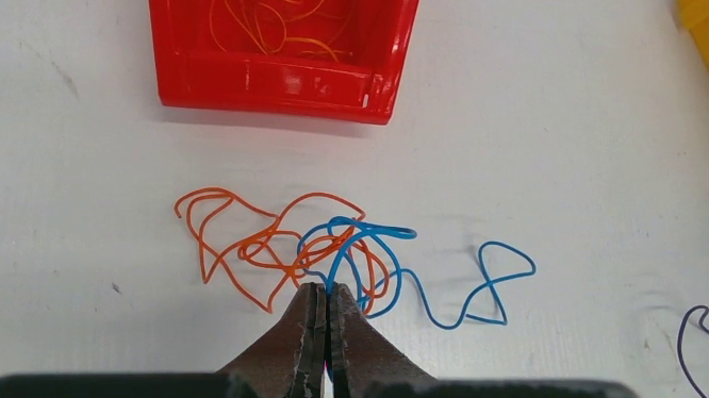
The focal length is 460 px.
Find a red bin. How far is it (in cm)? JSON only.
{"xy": [286, 43], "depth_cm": 26.9}
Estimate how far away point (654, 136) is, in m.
0.314
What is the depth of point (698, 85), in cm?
33.1
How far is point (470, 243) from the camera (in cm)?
27.4
